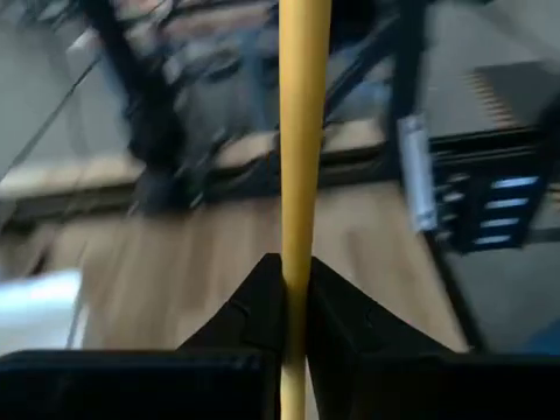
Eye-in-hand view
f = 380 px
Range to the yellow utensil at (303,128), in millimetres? I'd estimate 68 mm.
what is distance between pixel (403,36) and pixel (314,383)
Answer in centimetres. It's about 50.8 cm.
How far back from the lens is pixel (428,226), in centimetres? Its depth is about 52.6 cm.
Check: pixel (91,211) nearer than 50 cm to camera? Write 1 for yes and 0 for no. 0
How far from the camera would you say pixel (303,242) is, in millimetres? I'd say 81 mm.
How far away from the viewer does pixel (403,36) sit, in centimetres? Depth: 49.3 cm.
